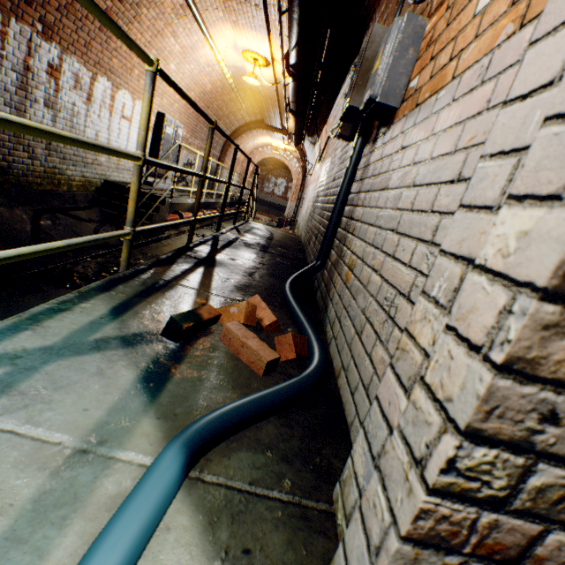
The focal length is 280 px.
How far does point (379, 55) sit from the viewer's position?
5.22ft

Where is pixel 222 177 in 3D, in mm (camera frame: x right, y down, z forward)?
(-3393, -5870, 15852)

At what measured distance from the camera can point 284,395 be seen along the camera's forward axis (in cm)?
104

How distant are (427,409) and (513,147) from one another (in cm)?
45

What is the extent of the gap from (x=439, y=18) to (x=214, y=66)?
845 cm

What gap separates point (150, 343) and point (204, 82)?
31.4 ft

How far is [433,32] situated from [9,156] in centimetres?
551

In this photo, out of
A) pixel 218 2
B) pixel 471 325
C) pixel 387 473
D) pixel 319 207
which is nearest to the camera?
pixel 471 325

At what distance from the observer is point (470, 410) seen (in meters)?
0.34

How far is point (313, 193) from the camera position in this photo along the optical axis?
6480 millimetres

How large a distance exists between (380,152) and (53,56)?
549 centimetres

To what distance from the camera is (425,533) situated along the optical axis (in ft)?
1.30

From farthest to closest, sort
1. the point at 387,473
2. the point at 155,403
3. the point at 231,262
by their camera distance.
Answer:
1. the point at 231,262
2. the point at 155,403
3. the point at 387,473

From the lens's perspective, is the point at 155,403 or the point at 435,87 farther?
the point at 435,87

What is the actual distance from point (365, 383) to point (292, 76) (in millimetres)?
5020

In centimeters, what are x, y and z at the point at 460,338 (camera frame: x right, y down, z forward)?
(25, 8, 39)

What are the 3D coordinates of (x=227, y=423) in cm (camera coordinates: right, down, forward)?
(-17, 43, 85)

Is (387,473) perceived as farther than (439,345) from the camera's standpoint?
Yes

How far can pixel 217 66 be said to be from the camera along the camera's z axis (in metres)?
7.80

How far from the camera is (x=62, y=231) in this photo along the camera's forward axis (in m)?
4.58

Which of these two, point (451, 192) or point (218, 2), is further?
point (218, 2)

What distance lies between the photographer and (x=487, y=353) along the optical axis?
34 centimetres

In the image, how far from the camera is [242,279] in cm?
243
